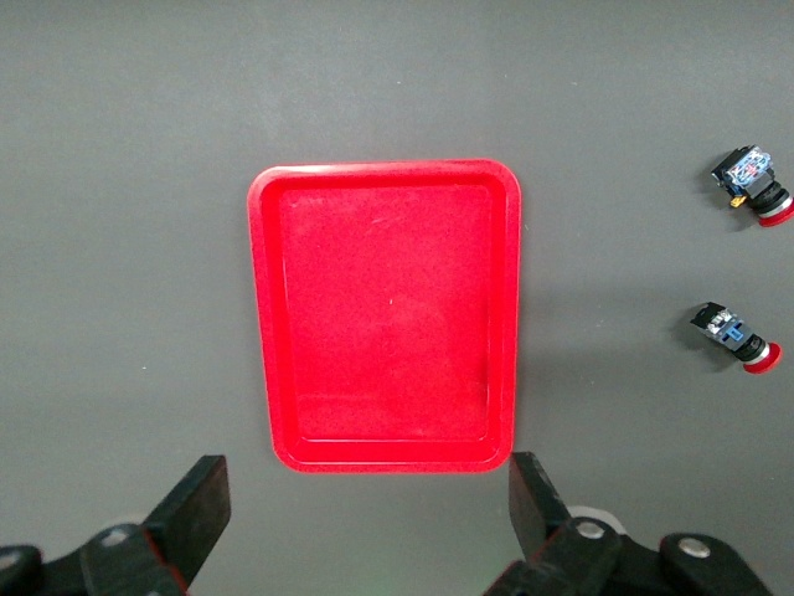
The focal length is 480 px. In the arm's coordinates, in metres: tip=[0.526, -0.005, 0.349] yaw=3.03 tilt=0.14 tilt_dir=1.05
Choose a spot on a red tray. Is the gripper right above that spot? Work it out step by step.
Red tray: at (386, 317)
Spot straight below the gripper: (408, 291)
Offset right in the picture ≈ -0.025 m
Offset up in the picture ≈ -0.027 m
Picture right, in the arm's axes = (cos(yaw), sin(yaw)) = (cos(3.03), sin(3.03)) = (-0.994, 0.111)
Picture up, in the arm's axes = (-sin(yaw), cos(yaw)) = (-0.111, -0.994)
Move = offset right · picture right + offset up · picture up = -0.025 · (-0.994, 0.111) + (-0.027) · (-0.111, -0.994) = (0.028, 0.024) m
Target = tip + move = (0.526, -0.005) + (0.028, 0.024) = (0.554, 0.019) m
Length of the move = √(0.028² + 0.024²) = 0.037 m
Lined up (within 0.02 m)? 0.037 ≥ 0.02, so no
